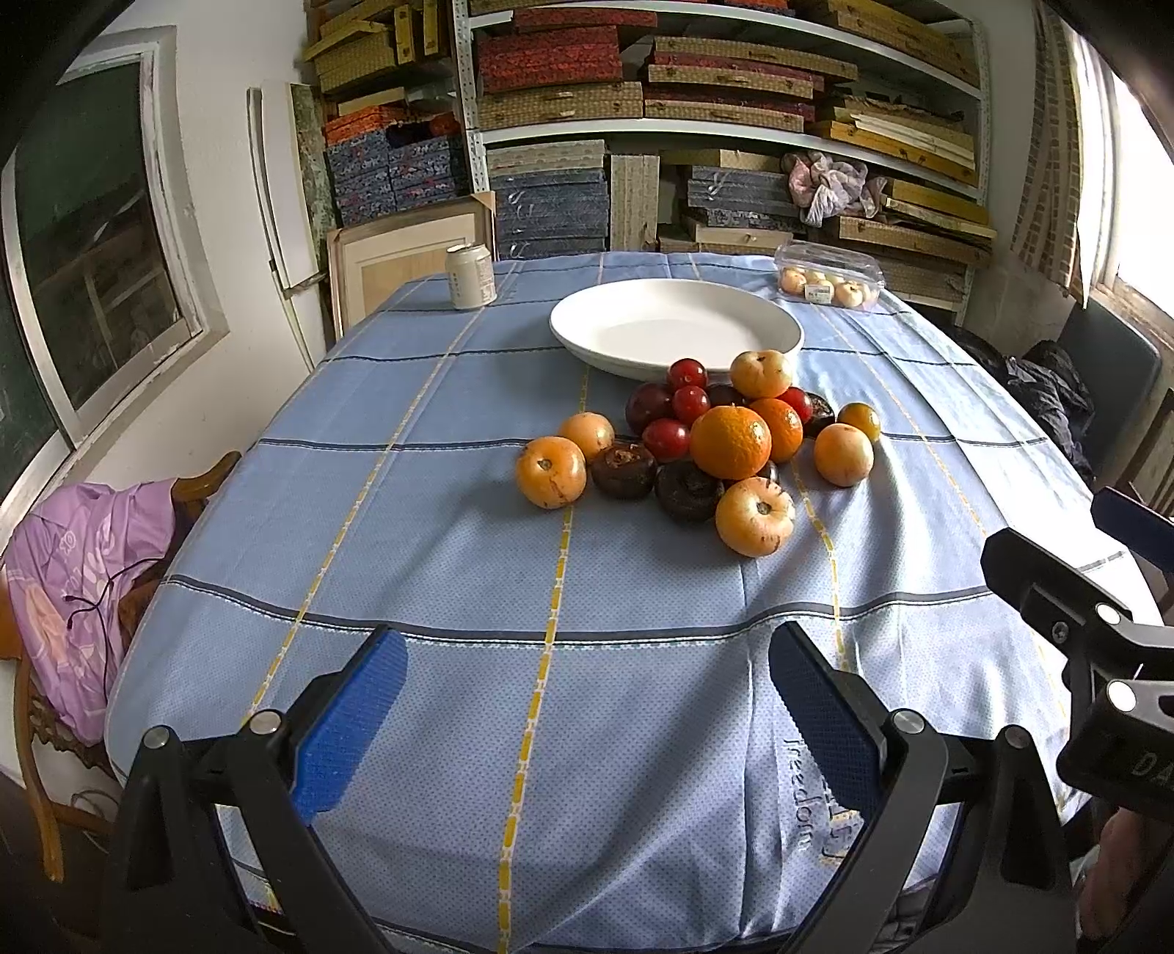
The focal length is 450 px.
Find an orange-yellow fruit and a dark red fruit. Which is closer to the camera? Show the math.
Orange-yellow fruit: at (727, 439), depth ~ 23.8 cm
Dark red fruit: at (666, 435), depth ~ 29.3 cm
Comparison: 23.8 < 29.3
Answer: orange-yellow fruit
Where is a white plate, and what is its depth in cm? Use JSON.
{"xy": [629, 329], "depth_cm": 46.5}
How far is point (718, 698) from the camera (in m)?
0.185
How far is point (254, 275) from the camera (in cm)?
102.9
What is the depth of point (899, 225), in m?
1.055
